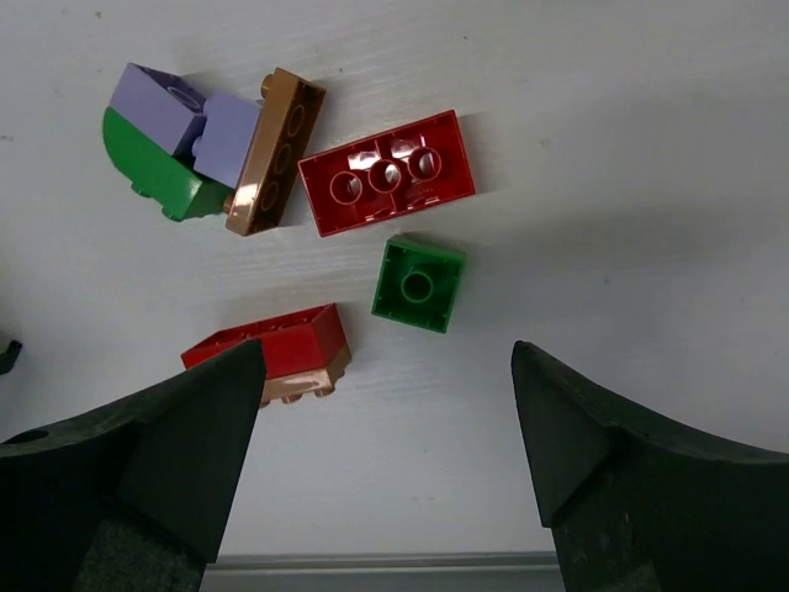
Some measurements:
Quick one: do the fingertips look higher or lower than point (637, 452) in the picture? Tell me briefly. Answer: The fingertips are higher in the picture.
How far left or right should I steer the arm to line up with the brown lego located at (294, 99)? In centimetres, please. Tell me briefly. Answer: Approximately 3.5 cm to the left.
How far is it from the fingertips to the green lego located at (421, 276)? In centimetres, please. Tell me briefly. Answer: approx 6.0 cm
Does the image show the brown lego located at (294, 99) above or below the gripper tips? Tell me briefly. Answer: The brown lego located at (294, 99) appears above the gripper tips in the image.
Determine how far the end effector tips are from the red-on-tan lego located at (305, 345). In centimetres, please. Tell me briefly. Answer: About 6.2 cm straight-line.
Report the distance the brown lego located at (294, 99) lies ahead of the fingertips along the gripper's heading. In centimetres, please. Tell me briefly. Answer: Looks like 8.5 cm.
